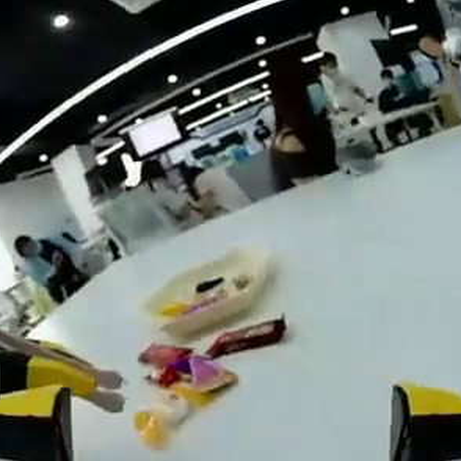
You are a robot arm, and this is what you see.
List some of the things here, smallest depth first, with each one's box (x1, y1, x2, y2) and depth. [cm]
yellow object: [27, 358, 96, 397]; 17.4 cm
yellow object: [133, 394, 193, 452]; 24.9 cm
dark red snack bar: [205, 315, 287, 359]; 32.3 cm
dark red snack bar: [138, 343, 193, 367]; 37.7 cm
yellow object: [158, 303, 190, 318]; 47.3 cm
beige tray: [144, 248, 271, 339]; 53.0 cm
black monitor: [124, 111, 185, 160]; 295.8 cm
yellow object: [25, 279, 55, 317]; 345.5 cm

